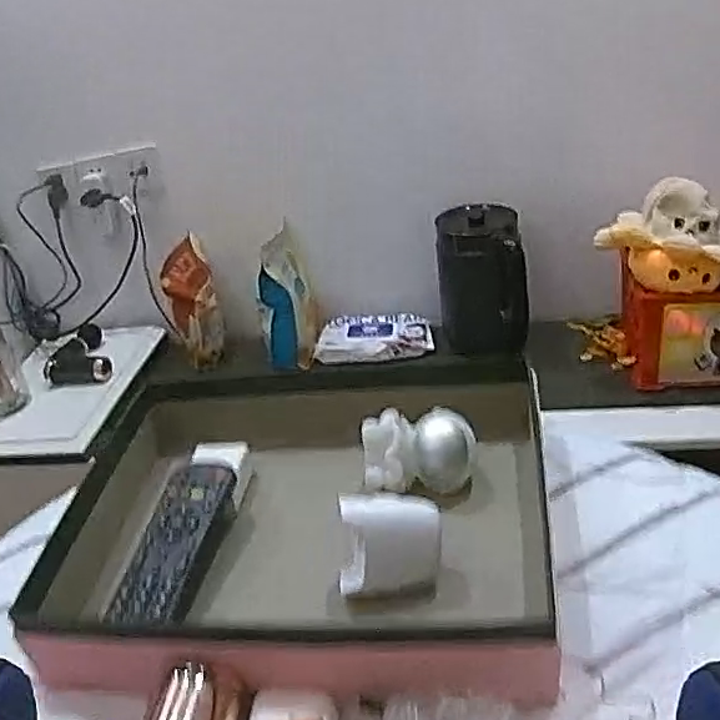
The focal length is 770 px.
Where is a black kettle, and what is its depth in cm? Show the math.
Location: (482, 278)
Edges: (438, 283), (527, 277)
Apparent size = sqrt((527 - 438)^2 + (283 - 277)^2) = 89 px
Actual size ≈ 13.8 cm
Depth = focal length * actual size / apparent size = 770 * 13.8 / 89 = 119.4 cm
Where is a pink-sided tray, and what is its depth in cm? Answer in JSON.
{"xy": [292, 665], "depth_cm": 35.2}
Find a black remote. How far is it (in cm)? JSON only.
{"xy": [174, 547], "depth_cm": 44.3}
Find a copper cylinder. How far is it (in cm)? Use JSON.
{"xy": [186, 715], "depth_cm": 33.7}
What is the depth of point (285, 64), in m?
1.118
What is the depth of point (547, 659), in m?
0.329
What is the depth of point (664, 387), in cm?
108.7
